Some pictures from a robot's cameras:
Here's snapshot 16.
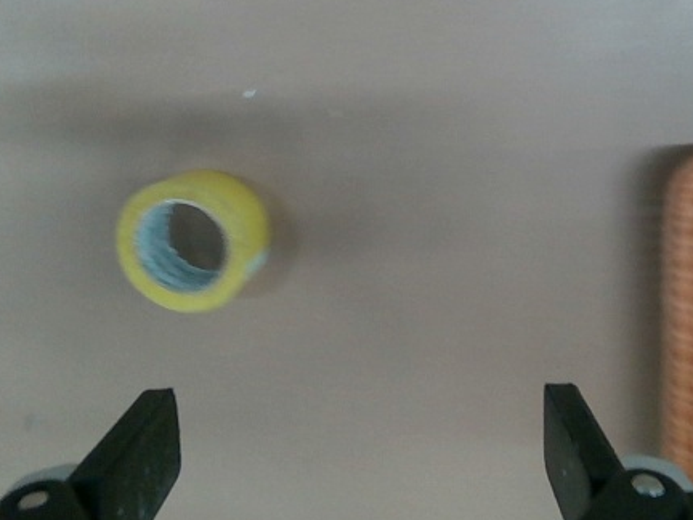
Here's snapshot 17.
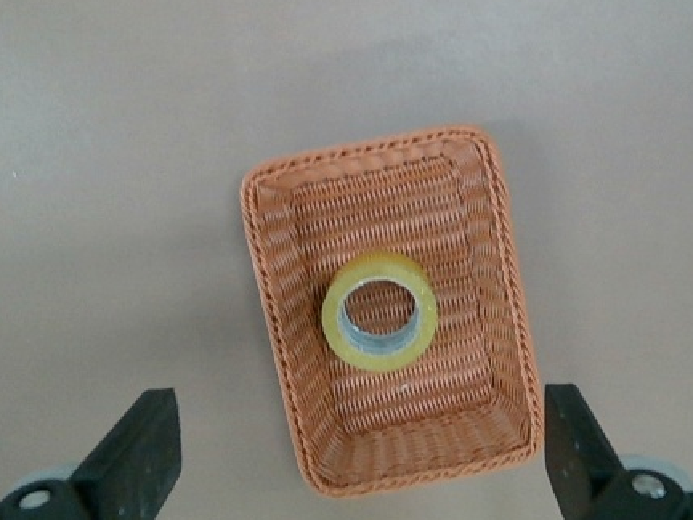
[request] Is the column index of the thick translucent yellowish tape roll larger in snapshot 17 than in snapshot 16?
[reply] Yes.
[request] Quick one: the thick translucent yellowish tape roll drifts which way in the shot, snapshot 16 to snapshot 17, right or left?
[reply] Right.
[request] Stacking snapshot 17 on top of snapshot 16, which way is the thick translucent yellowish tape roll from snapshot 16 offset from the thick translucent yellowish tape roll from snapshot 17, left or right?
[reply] Left.
